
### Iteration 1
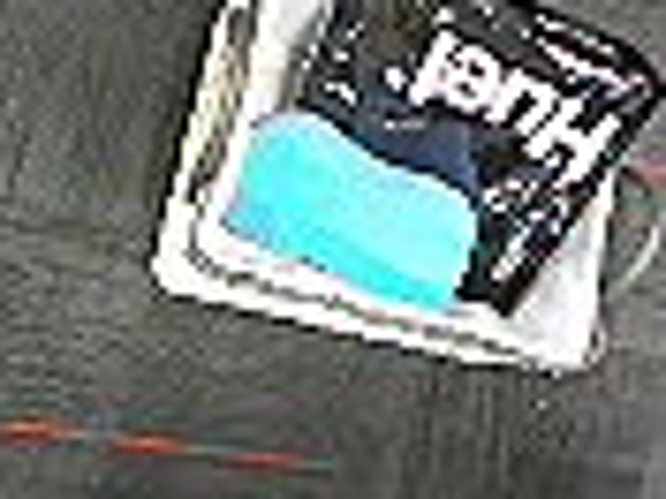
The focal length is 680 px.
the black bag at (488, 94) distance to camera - 0.571 m

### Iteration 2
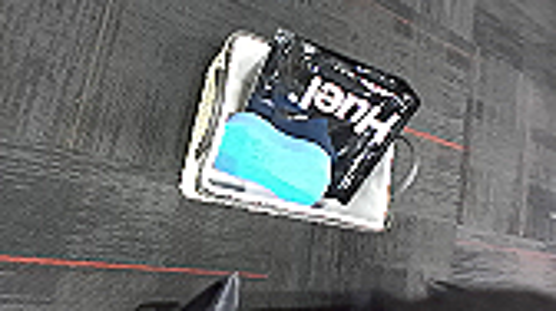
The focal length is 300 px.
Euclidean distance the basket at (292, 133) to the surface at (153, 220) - 0.319 m
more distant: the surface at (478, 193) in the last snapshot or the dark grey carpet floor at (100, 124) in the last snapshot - The surface at (478, 193) in the last snapshot

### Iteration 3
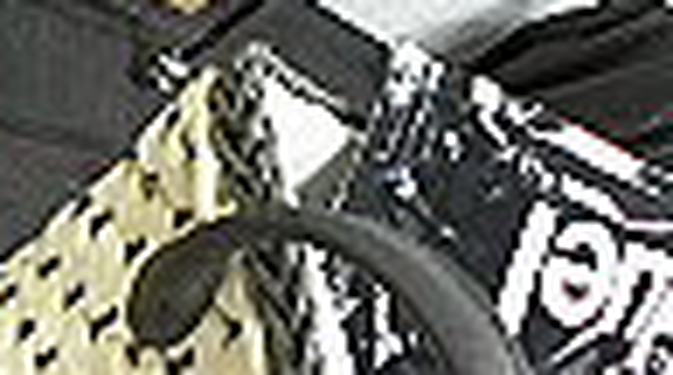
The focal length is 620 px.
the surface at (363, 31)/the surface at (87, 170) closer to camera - The surface at (87, 170)
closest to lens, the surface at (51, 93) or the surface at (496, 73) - The surface at (51, 93)
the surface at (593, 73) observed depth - 1.678 m

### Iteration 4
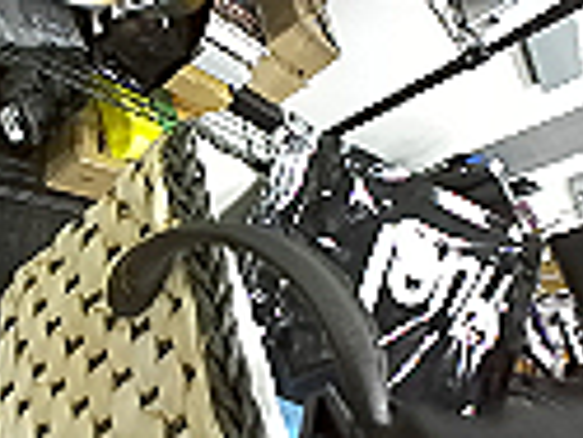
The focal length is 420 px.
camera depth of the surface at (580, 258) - 1.937 m
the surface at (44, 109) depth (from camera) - 0.992 m

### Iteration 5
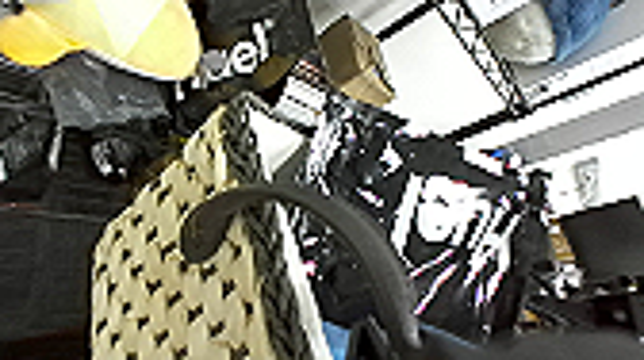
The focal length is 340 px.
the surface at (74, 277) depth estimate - 0.872 m
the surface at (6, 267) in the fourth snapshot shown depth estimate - 0.938 m
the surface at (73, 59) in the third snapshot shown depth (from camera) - 1.292 m
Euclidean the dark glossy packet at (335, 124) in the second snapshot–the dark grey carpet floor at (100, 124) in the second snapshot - 0.434 m
